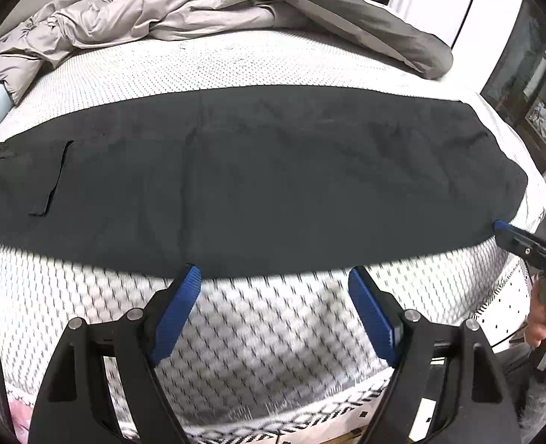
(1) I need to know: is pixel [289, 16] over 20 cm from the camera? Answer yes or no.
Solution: Yes.
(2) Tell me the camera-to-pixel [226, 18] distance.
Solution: It's roughly 41.9 cm from the lens.
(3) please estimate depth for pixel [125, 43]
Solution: Maybe 40.4 cm.
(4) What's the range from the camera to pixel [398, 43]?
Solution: I'd say 40.6 cm.
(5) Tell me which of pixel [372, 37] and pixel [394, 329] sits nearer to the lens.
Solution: Closer: pixel [394, 329]
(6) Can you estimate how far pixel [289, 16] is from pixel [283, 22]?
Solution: Somewhere around 3.1 cm.
